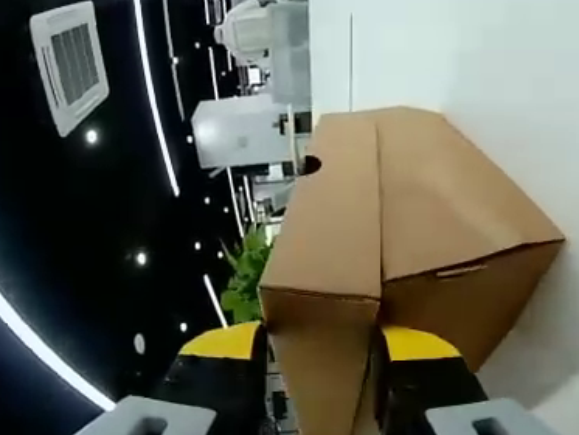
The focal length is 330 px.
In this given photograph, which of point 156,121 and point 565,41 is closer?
point 565,41

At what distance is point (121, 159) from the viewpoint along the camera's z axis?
10.608ft

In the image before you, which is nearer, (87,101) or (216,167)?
(87,101)

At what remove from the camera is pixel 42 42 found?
1.534 metres

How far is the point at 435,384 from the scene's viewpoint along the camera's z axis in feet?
0.234

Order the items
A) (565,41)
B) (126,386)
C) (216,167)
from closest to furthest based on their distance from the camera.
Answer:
(565,41) < (126,386) < (216,167)

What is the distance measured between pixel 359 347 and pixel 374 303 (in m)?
0.025

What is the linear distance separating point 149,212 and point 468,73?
4101 millimetres

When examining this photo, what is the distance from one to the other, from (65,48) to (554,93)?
2779 millimetres

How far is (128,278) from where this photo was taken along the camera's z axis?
3.257 metres

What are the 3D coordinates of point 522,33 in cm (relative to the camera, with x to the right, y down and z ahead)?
(11.7, -8.9, 11.4)

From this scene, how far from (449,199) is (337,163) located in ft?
0.194

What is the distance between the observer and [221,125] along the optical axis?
5.475 meters

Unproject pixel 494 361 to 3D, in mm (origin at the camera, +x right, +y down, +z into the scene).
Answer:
(135, 102, 175)

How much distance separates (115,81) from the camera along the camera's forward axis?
3015 millimetres

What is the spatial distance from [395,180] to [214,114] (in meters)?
5.753

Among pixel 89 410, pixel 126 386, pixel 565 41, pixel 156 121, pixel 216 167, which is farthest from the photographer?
pixel 216 167

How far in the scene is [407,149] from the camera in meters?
0.174

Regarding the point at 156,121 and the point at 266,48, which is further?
the point at 156,121

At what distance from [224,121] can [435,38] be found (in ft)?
18.382

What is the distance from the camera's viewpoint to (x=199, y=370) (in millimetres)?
81

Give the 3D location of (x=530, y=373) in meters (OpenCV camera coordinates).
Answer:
(0.135, 0.096, 0.135)

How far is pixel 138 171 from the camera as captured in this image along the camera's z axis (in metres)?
3.596
